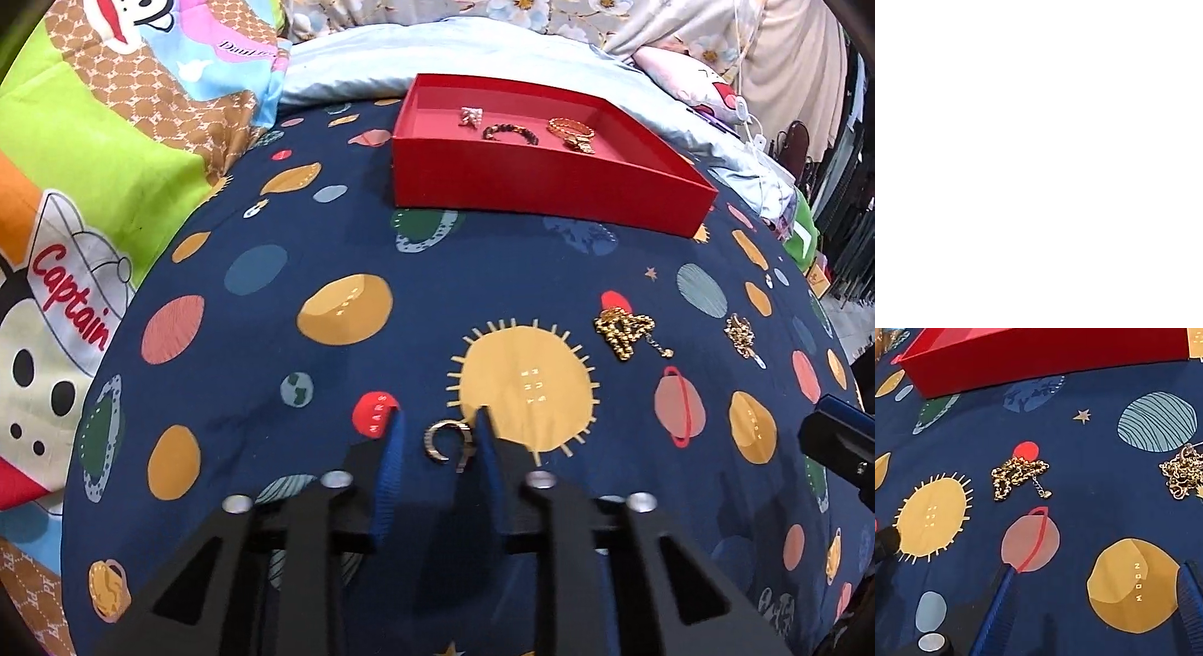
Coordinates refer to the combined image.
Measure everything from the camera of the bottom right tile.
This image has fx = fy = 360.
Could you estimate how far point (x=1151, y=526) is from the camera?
approximately 17.4 centimetres
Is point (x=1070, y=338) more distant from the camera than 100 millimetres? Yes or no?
yes
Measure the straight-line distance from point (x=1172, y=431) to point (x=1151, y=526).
approximately 6.3 centimetres
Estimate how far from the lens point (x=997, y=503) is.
approximately 22.2 centimetres
